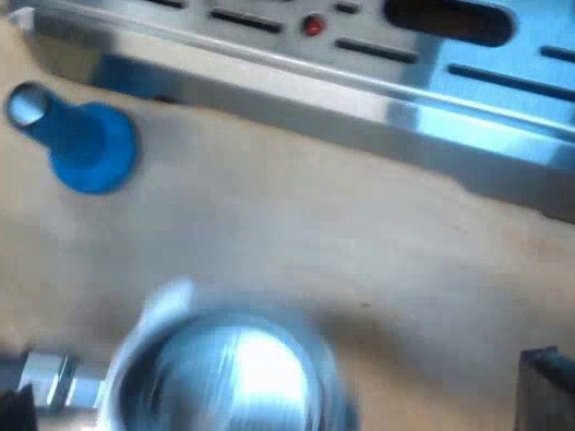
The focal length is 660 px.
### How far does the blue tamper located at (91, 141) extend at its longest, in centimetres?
It measures roughly 6.9 cm.

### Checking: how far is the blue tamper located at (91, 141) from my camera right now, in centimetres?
Looks like 34.2 cm.

